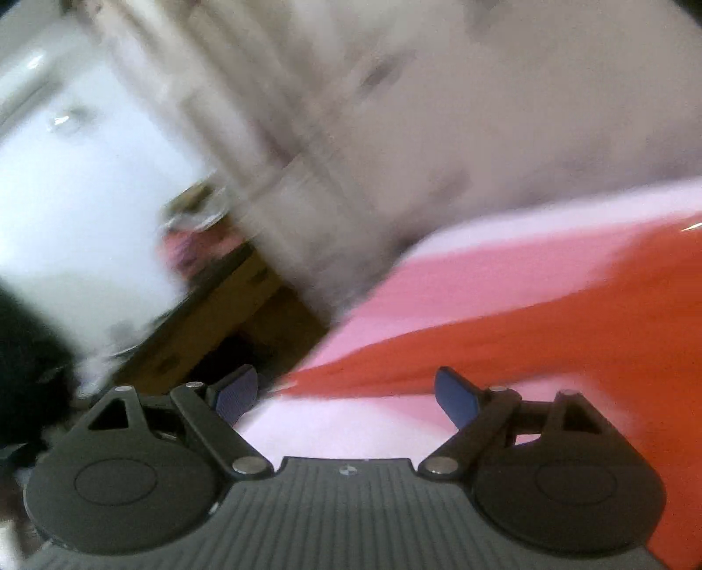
How far does the white wall at pixel (88, 219) lie from the point of view of this shot (cm)? Round it.
Answer:
~114 centimetres
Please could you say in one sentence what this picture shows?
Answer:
It shows a dark two-fingered gripper in front of an orange cloth spread over a pink and white surface in a room.
Is the orange garment at pixel (571, 329) out past 9 centimetres from the camera? (Y/N)
Answer:
Y
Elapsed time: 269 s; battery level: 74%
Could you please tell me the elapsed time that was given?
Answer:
269 s
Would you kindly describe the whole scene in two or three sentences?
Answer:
The view is tilted and blurry, showing a room with a bright orange cloth lying across a pink and white surface that looks like a bed. A marked, pale wall rises behind it, and a piece of wooden furniture with items on top stands to the left. A dark gripper is in the foreground.
Depth estimate for pixel (373, 369), please. (Unit: cm) Round it.
Answer:
~40 centimetres
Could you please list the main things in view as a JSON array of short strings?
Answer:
["robot gripper", "orange cloth", "pink and white bedding", "wooden furniture", "wall"]
